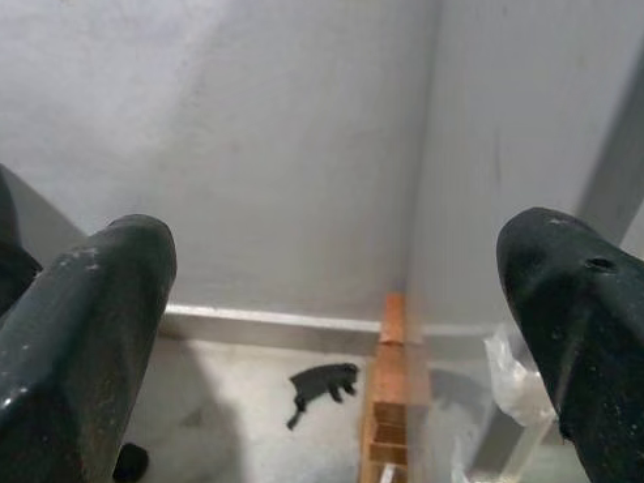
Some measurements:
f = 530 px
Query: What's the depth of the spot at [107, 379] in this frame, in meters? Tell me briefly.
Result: The spot at [107, 379] sits 0.068 m from the camera.
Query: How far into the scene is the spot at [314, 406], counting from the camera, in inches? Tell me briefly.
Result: Relative to the camera, the spot at [314, 406] sits at a depth of 35.2 in.
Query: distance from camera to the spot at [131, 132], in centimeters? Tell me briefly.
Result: The spot at [131, 132] sits 70.4 cm from the camera.
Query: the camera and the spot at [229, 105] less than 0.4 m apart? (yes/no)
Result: no
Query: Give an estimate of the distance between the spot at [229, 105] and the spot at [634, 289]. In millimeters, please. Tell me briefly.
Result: From the spot at [229, 105] to the spot at [634, 289] it is 637 mm.
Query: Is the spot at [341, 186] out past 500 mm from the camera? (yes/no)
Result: yes
